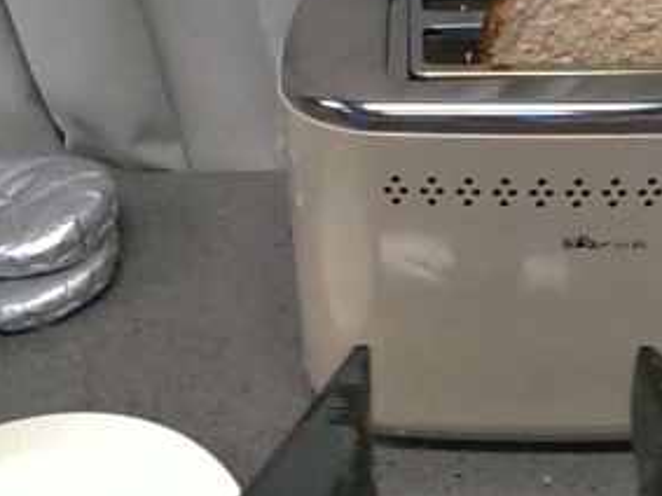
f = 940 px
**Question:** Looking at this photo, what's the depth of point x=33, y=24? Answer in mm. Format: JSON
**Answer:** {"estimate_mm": 570}

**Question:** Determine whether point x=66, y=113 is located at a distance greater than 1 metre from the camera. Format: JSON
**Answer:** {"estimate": false}

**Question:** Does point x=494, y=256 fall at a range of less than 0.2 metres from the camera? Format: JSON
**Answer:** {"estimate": false}

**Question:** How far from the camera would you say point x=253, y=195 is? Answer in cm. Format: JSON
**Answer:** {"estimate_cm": 62}

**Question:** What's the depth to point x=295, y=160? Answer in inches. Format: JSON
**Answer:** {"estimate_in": 14}

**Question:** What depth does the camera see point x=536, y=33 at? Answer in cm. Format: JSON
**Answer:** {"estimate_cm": 36}

